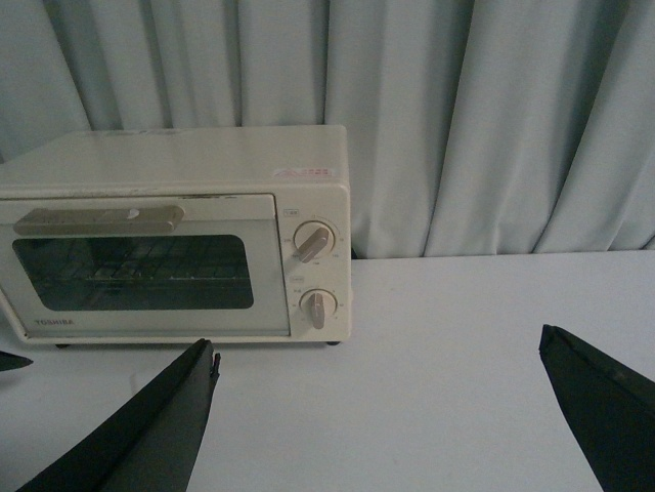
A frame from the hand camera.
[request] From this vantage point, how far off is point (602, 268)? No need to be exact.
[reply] 574 mm
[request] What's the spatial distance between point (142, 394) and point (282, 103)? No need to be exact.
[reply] 449 mm
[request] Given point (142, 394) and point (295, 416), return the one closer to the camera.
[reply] point (142, 394)
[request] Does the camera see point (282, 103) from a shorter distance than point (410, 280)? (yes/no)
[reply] yes
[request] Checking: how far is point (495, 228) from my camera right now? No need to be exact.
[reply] 571 mm
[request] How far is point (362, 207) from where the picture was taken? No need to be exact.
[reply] 549 mm
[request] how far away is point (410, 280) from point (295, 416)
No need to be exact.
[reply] 259 mm
